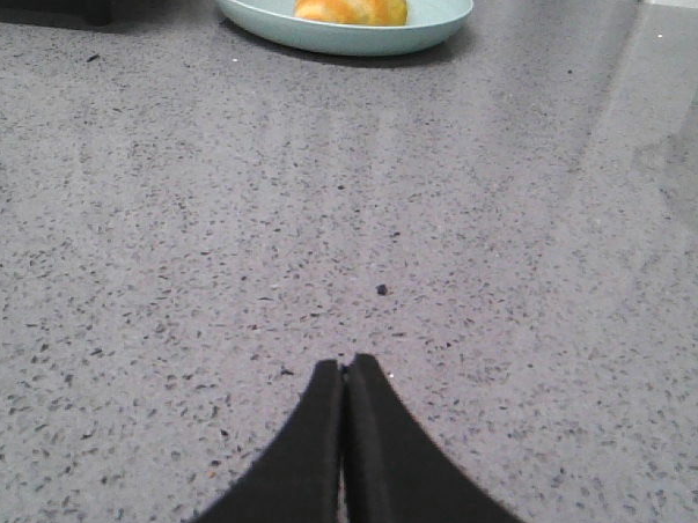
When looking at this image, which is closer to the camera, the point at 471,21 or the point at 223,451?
the point at 223,451

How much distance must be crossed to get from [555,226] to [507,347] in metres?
0.09

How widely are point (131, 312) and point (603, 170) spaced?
0.25m

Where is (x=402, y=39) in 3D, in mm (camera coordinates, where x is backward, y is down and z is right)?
(-377, -147, 35)

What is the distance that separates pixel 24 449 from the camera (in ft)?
0.50

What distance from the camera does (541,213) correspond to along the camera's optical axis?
0.886 ft

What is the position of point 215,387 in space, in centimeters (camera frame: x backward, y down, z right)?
(-17.5, 3.8, -4.1)

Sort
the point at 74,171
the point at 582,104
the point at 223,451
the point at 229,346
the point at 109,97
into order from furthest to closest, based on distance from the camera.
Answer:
the point at 582,104 → the point at 109,97 → the point at 74,171 → the point at 229,346 → the point at 223,451

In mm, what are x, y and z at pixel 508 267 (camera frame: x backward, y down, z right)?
(-236, 3, 66)

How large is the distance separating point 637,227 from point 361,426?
231 millimetres

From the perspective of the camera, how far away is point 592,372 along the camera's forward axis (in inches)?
7.76

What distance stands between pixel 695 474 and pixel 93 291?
0.654 ft

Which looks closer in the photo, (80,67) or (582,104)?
(80,67)

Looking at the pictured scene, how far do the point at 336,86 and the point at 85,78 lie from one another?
0.476 ft

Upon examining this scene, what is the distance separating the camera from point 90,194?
0.786ft

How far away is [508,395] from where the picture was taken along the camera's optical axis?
0.608 feet

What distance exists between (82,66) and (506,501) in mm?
319

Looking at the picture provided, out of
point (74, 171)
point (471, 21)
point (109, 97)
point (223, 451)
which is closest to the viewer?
point (223, 451)

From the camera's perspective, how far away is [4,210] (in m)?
0.23

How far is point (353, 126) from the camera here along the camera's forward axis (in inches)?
12.41

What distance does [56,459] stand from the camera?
0.500 ft

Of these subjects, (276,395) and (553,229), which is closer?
(276,395)

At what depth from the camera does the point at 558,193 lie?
0.937ft
